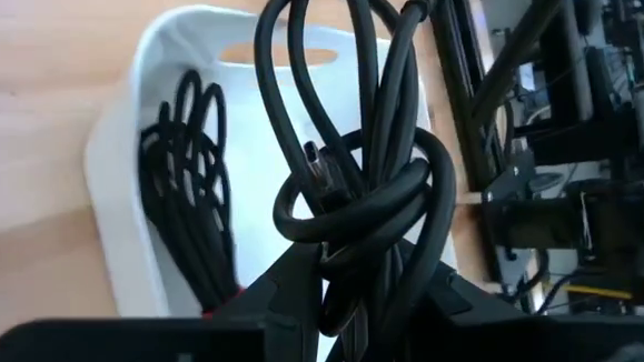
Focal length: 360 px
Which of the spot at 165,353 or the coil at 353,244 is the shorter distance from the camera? The spot at 165,353
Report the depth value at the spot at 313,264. 3 inches
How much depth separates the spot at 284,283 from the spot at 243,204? 5 inches
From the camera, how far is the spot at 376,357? 3 inches
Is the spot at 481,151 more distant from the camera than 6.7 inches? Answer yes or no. Yes
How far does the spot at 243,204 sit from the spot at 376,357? 6 inches
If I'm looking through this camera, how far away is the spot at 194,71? 7 inches
